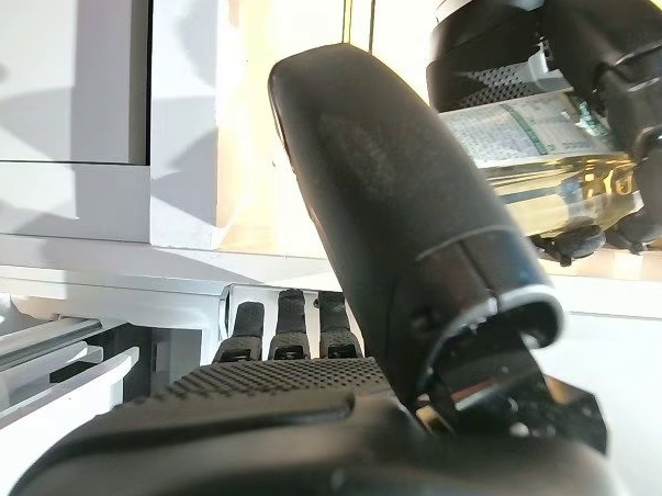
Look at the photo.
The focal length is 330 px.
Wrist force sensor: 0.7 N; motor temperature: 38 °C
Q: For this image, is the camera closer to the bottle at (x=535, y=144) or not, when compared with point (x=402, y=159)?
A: No.
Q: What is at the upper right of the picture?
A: It is a black robotic hand holding a clear bottle of yellowish liquid with a label.
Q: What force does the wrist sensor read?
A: The wrist force sensor reads 0.7 N.
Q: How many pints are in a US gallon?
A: There are 8 US pints in a US gallon.
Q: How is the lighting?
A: Bright and harsh, with strong shadows.
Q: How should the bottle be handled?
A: Grip it firmly around its body and keep it steady so it doesn't slip or spill.
